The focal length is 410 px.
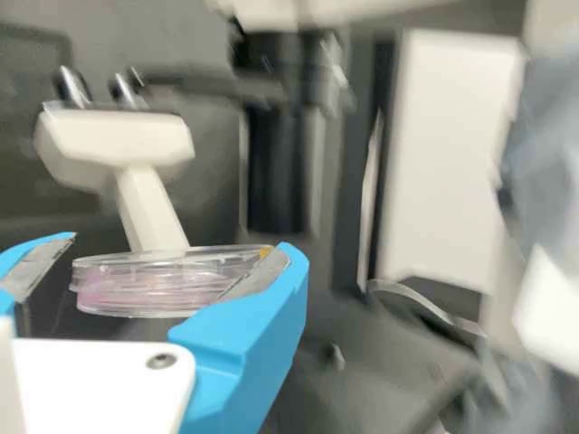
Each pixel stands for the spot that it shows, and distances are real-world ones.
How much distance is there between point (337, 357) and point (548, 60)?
0.192 metres

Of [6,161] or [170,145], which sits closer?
[170,145]

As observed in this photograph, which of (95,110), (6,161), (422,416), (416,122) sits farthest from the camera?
(416,122)

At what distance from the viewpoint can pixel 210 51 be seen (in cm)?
60.6

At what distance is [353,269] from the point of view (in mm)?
1002

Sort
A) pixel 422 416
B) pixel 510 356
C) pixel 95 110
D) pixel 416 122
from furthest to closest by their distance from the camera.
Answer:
pixel 416 122
pixel 95 110
pixel 422 416
pixel 510 356

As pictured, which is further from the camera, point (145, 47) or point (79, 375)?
point (145, 47)

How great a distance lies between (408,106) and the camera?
915 mm

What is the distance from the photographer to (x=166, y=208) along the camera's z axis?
0.350 metres

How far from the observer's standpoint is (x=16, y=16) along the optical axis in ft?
1.419

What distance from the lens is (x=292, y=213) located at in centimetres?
22.0

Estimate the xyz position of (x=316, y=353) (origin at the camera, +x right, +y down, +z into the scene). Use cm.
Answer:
(1.7, 8.5, 25.4)

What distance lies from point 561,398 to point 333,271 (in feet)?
2.987

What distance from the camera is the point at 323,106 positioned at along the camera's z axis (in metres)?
0.212

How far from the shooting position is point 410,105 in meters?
0.913

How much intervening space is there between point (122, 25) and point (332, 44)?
0.412 meters

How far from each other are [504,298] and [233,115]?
621mm

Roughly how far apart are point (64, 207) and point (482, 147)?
74.2cm

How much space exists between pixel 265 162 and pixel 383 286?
61.2 cm

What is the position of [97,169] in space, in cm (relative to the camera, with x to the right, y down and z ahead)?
(-16.1, -3.9, 34.4)

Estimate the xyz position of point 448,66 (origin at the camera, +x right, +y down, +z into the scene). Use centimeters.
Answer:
(32.6, -30.8, 84.2)

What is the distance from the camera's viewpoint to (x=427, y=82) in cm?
87.8
